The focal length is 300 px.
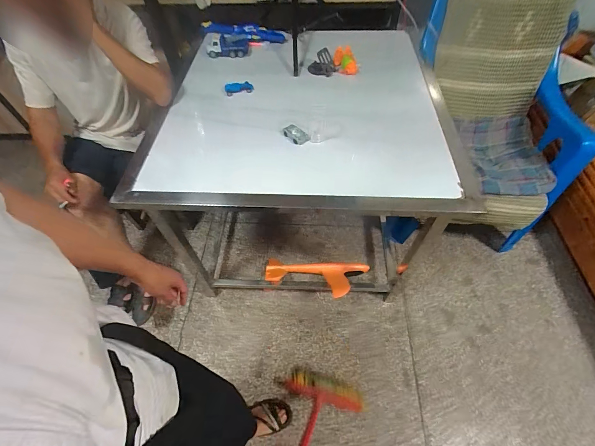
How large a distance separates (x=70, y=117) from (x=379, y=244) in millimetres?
1329

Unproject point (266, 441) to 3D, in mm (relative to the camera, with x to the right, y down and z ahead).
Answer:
(-102, 726, 991)

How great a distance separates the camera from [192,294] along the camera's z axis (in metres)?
1.27

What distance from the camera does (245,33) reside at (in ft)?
3.50

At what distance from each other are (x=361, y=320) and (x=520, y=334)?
620 millimetres

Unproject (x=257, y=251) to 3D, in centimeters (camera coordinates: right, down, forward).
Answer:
(-19.1, 13.5, 140.8)

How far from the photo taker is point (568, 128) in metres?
1.07

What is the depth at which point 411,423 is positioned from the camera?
3.321 ft

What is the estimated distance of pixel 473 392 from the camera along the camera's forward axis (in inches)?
42.14

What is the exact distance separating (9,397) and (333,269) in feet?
3.91

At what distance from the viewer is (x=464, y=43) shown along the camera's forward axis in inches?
48.02

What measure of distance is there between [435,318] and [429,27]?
3.820 feet

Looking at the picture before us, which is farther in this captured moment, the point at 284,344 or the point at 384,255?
the point at 384,255

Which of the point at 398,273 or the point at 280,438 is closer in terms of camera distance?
the point at 280,438

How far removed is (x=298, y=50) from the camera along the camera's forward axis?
1.08 m

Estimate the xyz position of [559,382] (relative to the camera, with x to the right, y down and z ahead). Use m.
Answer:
(0.953, 0.581, 1.084)

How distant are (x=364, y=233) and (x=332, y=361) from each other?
1.968ft

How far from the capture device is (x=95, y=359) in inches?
8.27

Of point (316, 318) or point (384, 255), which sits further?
point (384, 255)

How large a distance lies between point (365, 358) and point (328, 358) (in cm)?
14.0

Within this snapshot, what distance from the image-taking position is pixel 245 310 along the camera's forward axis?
4.067 feet
